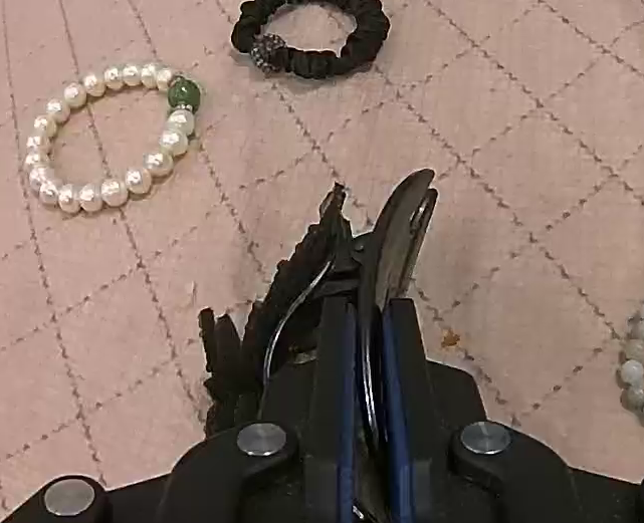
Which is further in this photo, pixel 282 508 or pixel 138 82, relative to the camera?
pixel 138 82

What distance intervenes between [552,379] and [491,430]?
0.222 feet

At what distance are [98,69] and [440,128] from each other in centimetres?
14.4

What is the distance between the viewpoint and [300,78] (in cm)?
20.8

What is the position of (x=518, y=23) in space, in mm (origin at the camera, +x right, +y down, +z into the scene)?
(70, -83, 199)

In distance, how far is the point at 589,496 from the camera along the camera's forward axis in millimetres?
74

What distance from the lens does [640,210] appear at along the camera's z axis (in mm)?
156

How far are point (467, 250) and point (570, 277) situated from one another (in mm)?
29

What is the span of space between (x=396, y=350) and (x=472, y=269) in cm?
6.5

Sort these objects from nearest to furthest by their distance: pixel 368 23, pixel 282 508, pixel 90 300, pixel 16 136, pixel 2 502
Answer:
pixel 282 508 < pixel 2 502 < pixel 90 300 < pixel 368 23 < pixel 16 136

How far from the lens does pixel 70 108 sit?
227mm

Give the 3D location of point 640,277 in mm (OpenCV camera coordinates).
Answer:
(83, 7, 147)

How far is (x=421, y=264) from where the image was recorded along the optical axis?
0.164m

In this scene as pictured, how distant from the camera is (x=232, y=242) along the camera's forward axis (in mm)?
181

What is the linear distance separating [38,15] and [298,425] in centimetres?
26.7

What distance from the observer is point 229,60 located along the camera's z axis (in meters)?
0.220

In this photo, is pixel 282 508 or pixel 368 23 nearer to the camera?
pixel 282 508

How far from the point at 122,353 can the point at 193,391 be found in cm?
2.6

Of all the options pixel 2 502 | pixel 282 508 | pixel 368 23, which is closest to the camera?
pixel 282 508

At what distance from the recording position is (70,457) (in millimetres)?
156

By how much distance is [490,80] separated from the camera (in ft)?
0.622

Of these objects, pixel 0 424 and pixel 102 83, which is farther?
pixel 102 83

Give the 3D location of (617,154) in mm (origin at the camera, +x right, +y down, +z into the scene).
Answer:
(87, -30, 166)
